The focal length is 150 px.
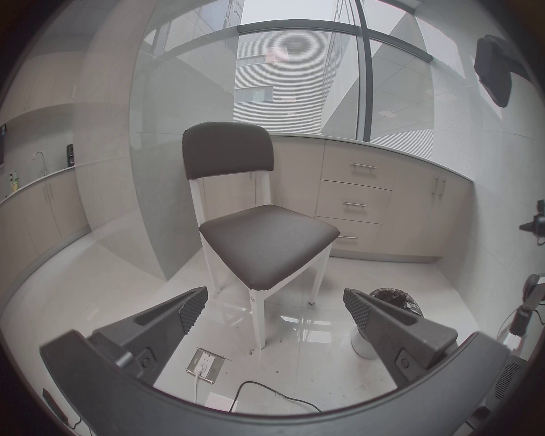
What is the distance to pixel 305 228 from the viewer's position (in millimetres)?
486

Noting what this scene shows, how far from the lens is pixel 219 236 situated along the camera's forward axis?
0.43 metres

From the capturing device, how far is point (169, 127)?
1.894 feet

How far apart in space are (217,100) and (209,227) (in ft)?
3.42

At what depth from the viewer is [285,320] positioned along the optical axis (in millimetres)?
603

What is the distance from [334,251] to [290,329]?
652 mm

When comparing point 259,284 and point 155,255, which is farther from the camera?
point 155,255

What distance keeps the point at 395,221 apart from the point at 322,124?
0.96m

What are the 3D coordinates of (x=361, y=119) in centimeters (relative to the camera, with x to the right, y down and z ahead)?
(72.6, -80.5, 93.2)

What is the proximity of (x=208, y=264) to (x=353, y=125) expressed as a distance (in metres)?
1.41

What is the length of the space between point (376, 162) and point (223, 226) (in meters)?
0.83

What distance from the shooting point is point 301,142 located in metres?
0.72

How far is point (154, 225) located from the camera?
621 millimetres

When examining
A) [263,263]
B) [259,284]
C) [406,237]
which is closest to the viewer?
[259,284]

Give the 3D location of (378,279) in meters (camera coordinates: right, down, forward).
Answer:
(0.717, 0.411, 0.808)

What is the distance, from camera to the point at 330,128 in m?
1.05

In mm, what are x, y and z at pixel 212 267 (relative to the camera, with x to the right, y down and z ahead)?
(-276, 227, 634)

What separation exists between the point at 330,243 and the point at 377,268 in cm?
76.3

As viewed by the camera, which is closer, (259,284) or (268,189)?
(259,284)

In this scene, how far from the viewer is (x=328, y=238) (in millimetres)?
444

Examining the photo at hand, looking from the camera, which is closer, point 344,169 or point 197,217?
point 197,217

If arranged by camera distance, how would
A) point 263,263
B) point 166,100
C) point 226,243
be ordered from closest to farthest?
point 263,263 → point 226,243 → point 166,100

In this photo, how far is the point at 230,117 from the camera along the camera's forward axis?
1.15 meters
